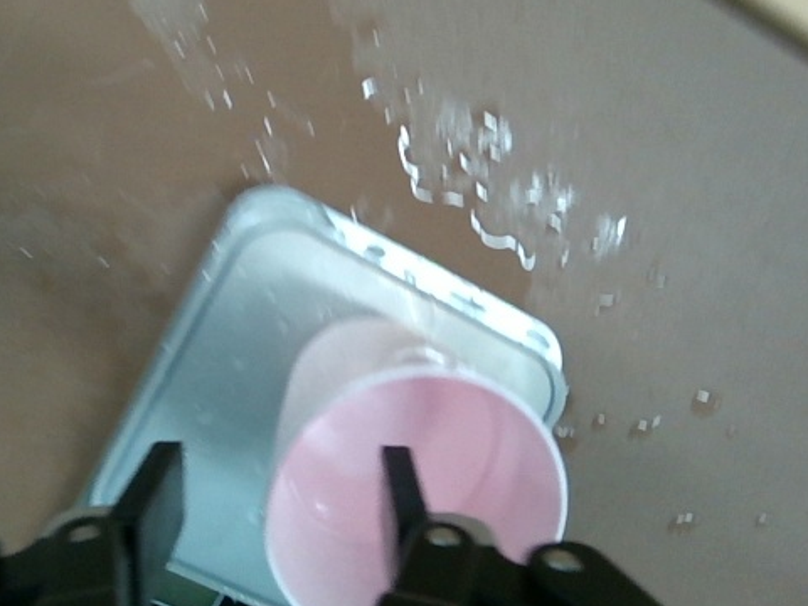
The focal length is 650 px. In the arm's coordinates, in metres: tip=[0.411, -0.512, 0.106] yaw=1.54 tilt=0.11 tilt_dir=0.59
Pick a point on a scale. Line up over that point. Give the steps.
Scale: pixel (281, 335)
Where the gripper would land: (280, 454)
Offset right in the image ≈ 0.001 m
Offset up in the image ≈ 0.022 m
Image right, in the arm's axes = (cos(yaw), sin(yaw)) = (cos(1.54), sin(1.54)) = (0.031, 1.000)
Image up, in the arm's axes = (-sin(yaw), cos(yaw)) = (-1.000, 0.031)
Move = offset right × image right + offset up × image up = 0.001 × (0.031, 1.000) + 0.022 × (-1.000, 0.031) = (-0.022, 0.002) m
Target = tip + move = (0.411, -0.512) + (-0.022, 0.002) = (0.389, -0.510) m
Distance to move = √((-0.022)² + 0.002²) = 0.022 m
Lined up before the move (within 0.02 m)? 0.022 ≥ 0.02, so no
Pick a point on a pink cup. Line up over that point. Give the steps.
Pink cup: pixel (482, 460)
Where the gripper would land: (280, 454)
Offset right in the image ≈ 0.070 m
Offset up in the image ≈ -0.022 m
Image right, in the arm's axes = (cos(yaw), sin(yaw)) = (cos(1.54), sin(1.54)) = (0.031, 1.000)
Image up, in the arm's axes = (-sin(yaw), cos(yaw)) = (-1.000, 0.031)
Move = offset right × image right + offset up × image up = 0.070 × (0.031, 1.000) + (-0.022) × (-1.000, 0.031) = (0.024, 0.069) m
Target = tip + move = (0.411, -0.512) + (0.024, 0.069) = (0.435, -0.443) m
Distance to move = √(0.024² + 0.069²) = 0.073 m
Lined up before the move (within 0.02 m)? 0.073 ≥ 0.02, so no
